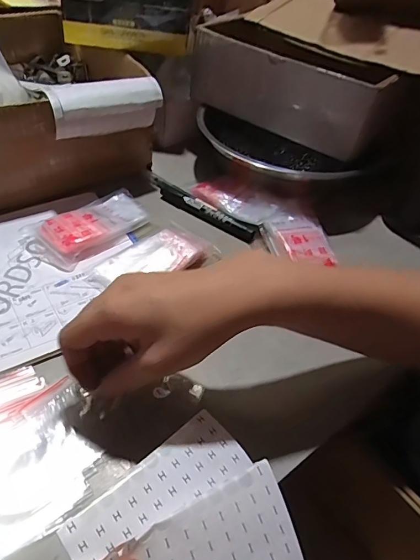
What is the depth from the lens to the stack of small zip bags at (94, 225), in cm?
46.5
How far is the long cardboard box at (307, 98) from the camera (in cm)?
51.9
